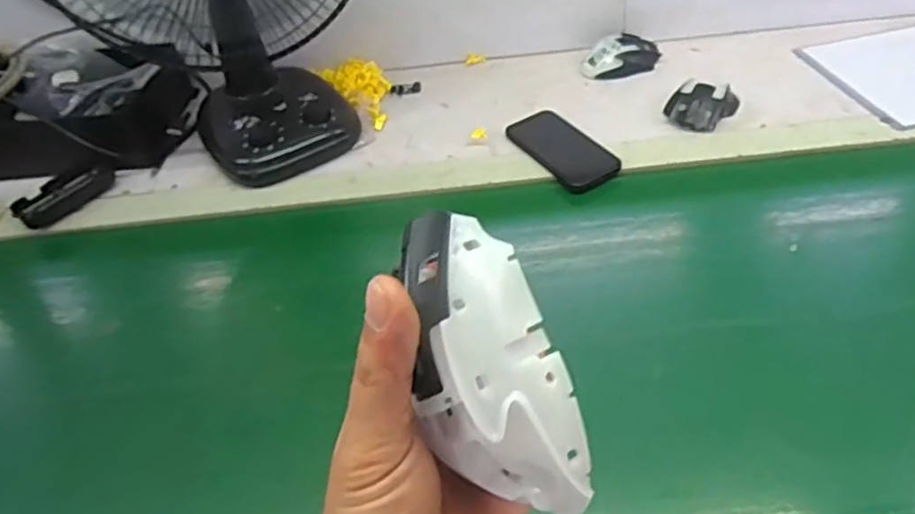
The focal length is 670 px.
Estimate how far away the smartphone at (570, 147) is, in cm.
82.2
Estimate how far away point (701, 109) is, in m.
0.833
